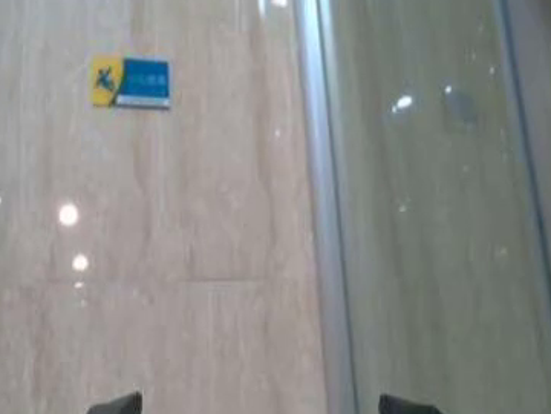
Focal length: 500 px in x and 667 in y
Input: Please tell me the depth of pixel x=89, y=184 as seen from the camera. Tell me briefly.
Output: Looks like 68.9 centimeters.
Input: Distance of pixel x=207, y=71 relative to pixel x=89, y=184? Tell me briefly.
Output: That's roughly 22.8 centimeters.
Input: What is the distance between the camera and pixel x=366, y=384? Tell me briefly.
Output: Close to 69.7 centimeters.
